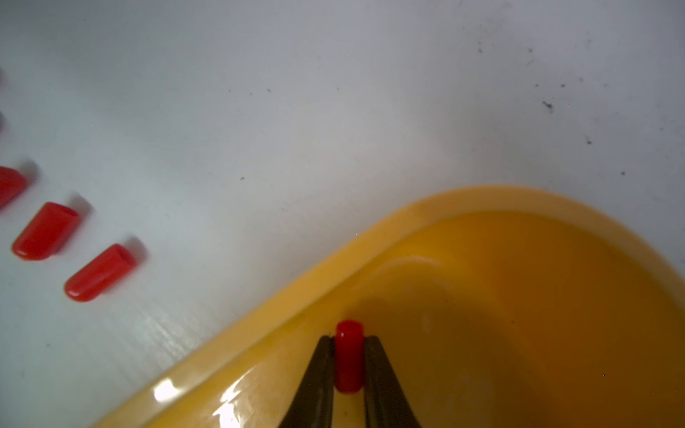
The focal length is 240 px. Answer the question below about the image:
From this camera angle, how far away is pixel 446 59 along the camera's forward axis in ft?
0.426

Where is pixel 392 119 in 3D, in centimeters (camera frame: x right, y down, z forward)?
(2.5, -4.4, 12.3)

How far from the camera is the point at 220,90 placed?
120 millimetres

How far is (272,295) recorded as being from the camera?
108mm

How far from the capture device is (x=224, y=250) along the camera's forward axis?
110 millimetres

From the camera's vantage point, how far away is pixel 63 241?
0.106 m

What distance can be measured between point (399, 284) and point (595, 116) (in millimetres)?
139

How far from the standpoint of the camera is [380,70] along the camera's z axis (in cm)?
12.7

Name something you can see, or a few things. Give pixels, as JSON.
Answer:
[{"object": "storage box", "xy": [519, 282]}]

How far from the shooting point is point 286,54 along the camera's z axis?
0.125 metres

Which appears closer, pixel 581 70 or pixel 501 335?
pixel 501 335

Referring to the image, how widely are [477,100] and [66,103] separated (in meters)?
0.205

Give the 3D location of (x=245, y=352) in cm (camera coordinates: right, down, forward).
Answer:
(-4.2, 5.6, 10.3)

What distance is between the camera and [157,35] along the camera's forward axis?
12.3 cm

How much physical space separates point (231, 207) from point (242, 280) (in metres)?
0.032

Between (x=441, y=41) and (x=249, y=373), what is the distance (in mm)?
180

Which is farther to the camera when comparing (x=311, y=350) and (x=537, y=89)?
(x=537, y=89)
